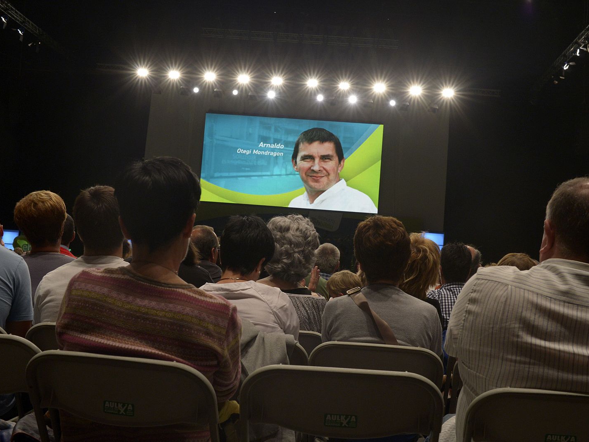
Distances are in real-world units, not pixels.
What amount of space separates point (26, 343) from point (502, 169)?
9253mm

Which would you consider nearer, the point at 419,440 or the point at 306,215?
the point at 419,440

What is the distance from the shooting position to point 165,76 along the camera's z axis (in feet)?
29.1

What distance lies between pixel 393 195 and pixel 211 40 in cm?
411

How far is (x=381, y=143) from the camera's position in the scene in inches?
344

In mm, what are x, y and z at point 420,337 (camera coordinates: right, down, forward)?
(496, 456, 1944)

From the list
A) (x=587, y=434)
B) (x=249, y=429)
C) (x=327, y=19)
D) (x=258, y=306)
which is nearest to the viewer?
(x=587, y=434)

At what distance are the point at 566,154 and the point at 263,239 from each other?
28.7 ft

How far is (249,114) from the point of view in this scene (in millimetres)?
8829

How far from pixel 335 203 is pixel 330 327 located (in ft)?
21.8

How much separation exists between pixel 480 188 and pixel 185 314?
9072 mm

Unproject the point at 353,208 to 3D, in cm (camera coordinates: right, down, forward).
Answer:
(103, -21, 860)

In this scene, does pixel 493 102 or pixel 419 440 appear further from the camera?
pixel 493 102

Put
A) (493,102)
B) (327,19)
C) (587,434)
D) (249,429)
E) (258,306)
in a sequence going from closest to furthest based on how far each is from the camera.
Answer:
1. (587,434)
2. (249,429)
3. (258,306)
4. (327,19)
5. (493,102)

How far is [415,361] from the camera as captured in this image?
5.33 ft

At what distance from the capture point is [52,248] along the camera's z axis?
2596 millimetres

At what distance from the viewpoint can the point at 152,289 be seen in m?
1.12

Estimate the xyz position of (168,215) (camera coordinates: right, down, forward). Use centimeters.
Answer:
(-30, -1, 120)

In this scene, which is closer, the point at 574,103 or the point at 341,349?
the point at 341,349

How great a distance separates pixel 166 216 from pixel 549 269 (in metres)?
1.03

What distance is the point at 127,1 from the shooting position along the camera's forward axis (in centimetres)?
758

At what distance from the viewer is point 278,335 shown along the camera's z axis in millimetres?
1529

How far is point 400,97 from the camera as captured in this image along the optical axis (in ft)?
28.8
